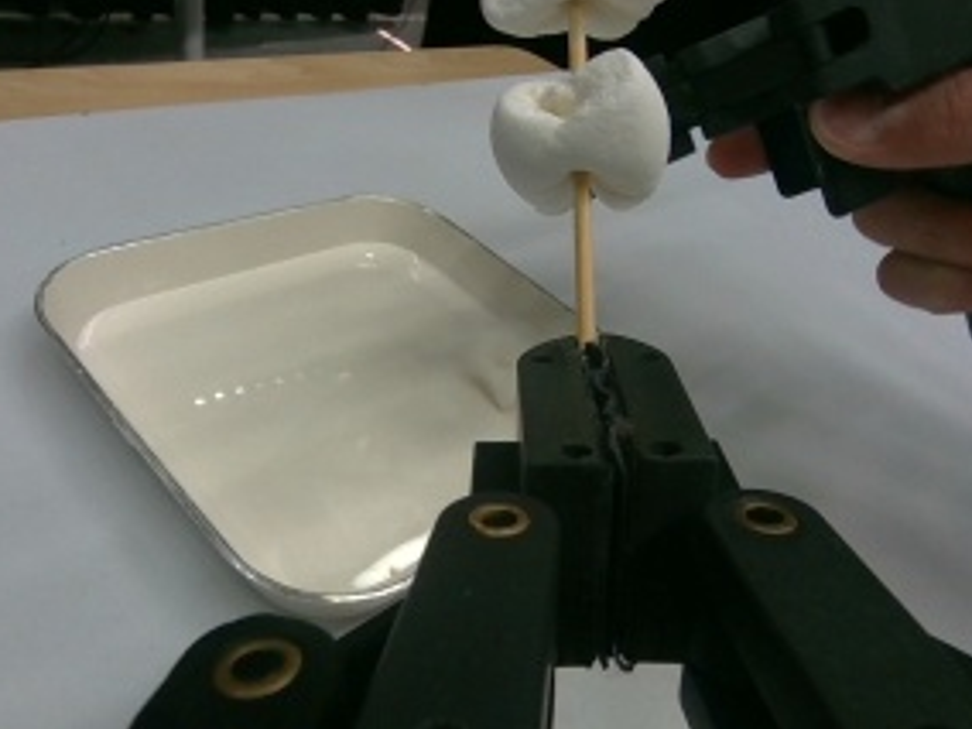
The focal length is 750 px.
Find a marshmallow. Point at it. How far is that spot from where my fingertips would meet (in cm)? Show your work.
Where the fingertips would meet: at (580, 426), depth: about 11.4 cm
Marshmallow: at (580, 121), depth: about 14.2 cm
Forward = object depth - fingertip depth = 14.2 - 11.4 = 2.8 cm
Right of the fingertips: about 0.2 cm
Down from the fingertips: about -5.6 cm
Distance = sqrt(forward^2 + right^2 + down^2) = sqrt(2.8^2 + 0.2^2 + (-5.6)^2) = 6.3 cm
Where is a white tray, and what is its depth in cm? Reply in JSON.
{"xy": [296, 340], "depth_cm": 25.0}
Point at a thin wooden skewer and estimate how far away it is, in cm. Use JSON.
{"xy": [573, 8], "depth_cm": 15.3}
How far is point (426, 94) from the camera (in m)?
0.449
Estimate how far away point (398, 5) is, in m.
2.323
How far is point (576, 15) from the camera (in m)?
0.152
